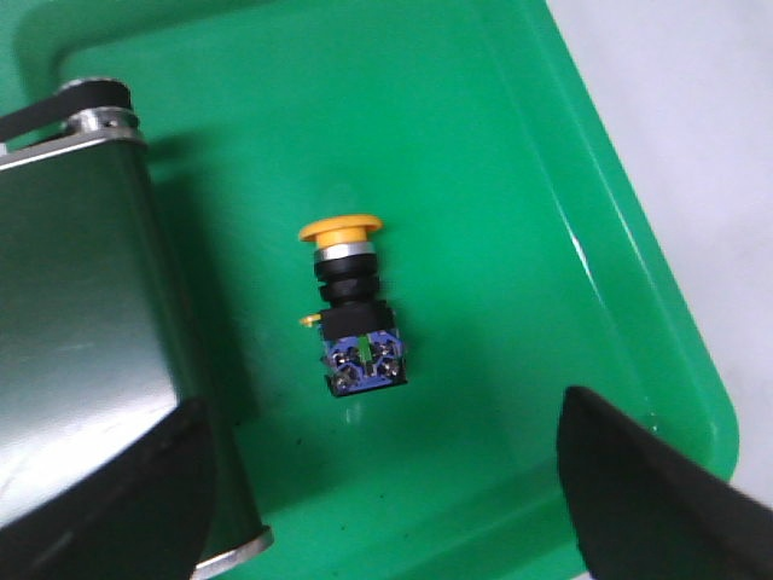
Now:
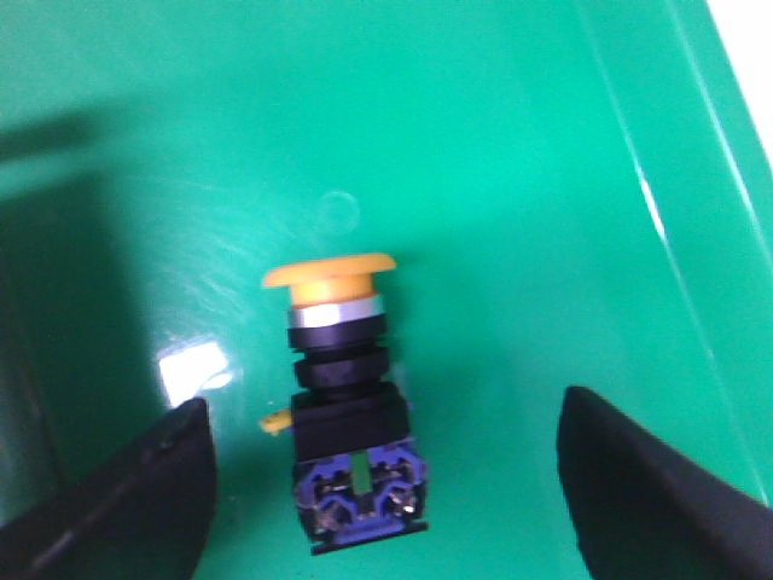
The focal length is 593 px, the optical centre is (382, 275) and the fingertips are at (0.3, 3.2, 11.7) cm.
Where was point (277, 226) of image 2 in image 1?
[305, 206]
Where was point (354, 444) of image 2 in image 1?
[359, 329]
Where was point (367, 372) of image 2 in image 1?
[366, 287]
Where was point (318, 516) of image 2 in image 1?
[338, 374]
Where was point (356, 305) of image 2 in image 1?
[357, 245]
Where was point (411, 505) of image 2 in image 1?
[396, 370]
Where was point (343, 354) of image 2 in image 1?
[350, 275]
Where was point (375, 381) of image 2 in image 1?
[372, 296]
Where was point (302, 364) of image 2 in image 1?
[324, 287]
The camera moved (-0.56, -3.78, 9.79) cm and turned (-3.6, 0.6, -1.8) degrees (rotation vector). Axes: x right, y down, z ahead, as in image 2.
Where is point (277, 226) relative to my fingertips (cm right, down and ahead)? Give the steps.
Same point in image 1: (305, 206)
Lens distortion: small
Corrected for the turn = (305, 206) rotated by (3.6, -0.6, 1.8) degrees = (301, 165)
Disparity in y = 165 - 226 = -61 px
Pixels from centre = 165 - 275 = -110 px
Depth = (focal length · move down - pixels from centre · move ahead) / disparity = (593 · (-3.78) - (-110) · 9.79) / (-61) = (-2241.54 - (-1076.9)) / (-61) = -1164.64 / (-61) = 19.1 cm
Right of the camera = (x - centre x) · depth / focal length = (277 - 382) · 19.1 / 593 = -3.4 cm
Down from the camera = (y - centre y) · depth / focal length = (226 - 275) · 19.1 / 593 = -1.6 cm
From the fingertips = (right, down, depth) - fingertips = (-3.4, -1.6, 19.1) - (0.3, 3.2, 11.7) = (-3.7, -4.8, 7.4) cm
Between the fingers? no
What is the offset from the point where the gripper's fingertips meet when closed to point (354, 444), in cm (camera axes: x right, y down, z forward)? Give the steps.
Same point in image 1: (359, 329)
Lens distortion: small
Corrected for the turn = (359, 329) rotated by (3.6, -0.6, 1.8) degrees = (352, 291)
Disparity in y = 291 - 444 = -153 px
Pixels from centre = 291 - 275 = 16 px
Depth = (focal length · move down - pixels from centre · move ahead) / disparity = (593 · (-3.78) - 16 · 9.79) / (-153) = (-2241.54 - 156.64) / (-153) = -2398.18 / (-153) = 15.7 cm
Right of the camera = (x - centre x) · depth / focal length = (354 - 382) · 15.7 / 593 = -0.7 cm
Down from the camera = (y - centre y) · depth / focal length = (444 - 275) · 15.7 / 593 = 4.5 cm
From the fingertips = (right, down, depth) - fingertips = (-0.7, 4.5, 15.7) - (0.3, 3.2, 11.7) = (-1.0, 1.3, 4.0) cm
Between the fingers? no
